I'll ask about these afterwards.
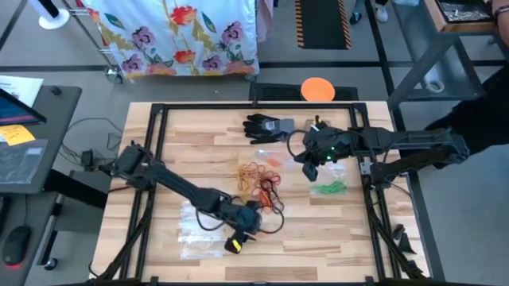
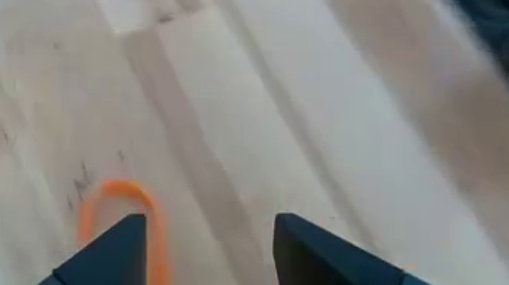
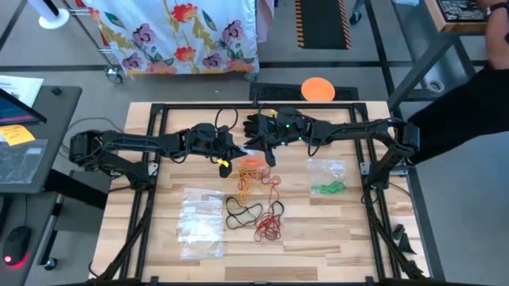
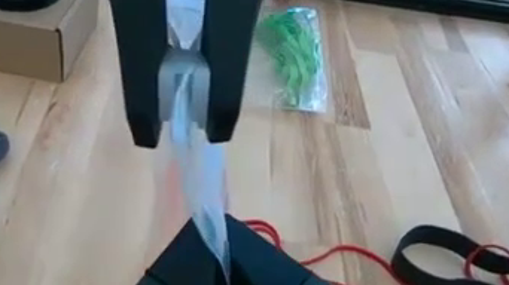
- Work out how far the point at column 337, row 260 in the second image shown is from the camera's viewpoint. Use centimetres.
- About 8.3 centimeters.
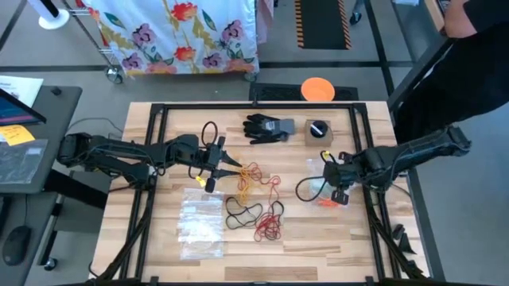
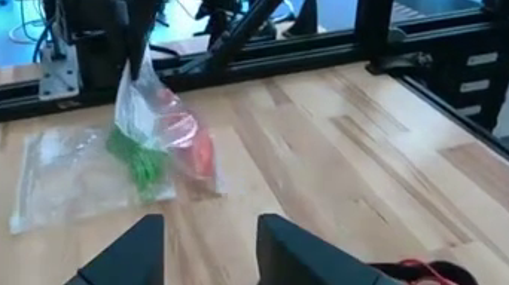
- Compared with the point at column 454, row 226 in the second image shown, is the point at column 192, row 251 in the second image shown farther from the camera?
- Nope.
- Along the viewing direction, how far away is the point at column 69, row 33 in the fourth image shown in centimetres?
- About 37.0 centimeters.
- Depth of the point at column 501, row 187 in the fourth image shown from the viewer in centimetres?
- About 40.6 centimeters.
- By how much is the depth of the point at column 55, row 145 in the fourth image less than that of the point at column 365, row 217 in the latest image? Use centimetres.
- 9.9 centimeters.
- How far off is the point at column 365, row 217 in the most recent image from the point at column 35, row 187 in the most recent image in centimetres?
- About 31.3 centimeters.
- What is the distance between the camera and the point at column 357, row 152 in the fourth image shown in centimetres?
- About 40.0 centimeters.
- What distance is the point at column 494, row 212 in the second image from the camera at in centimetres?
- About 18.9 centimeters.
